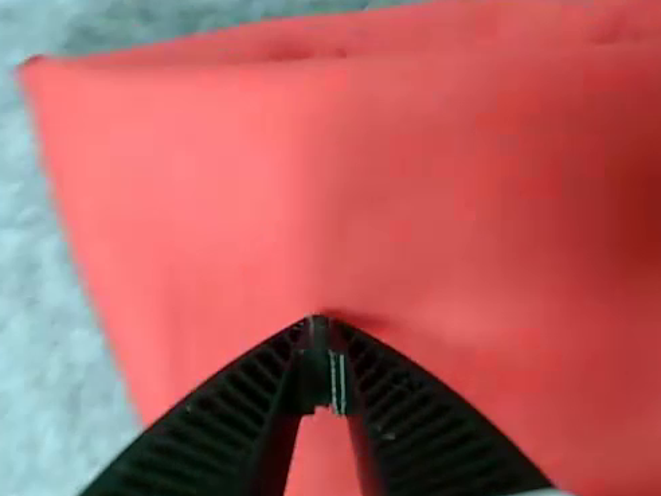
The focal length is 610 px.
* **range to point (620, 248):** 13.8cm
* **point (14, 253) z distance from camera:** 15.0cm
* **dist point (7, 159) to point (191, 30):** 5.2cm
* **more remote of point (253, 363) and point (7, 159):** point (7, 159)
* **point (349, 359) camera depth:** 11.7cm
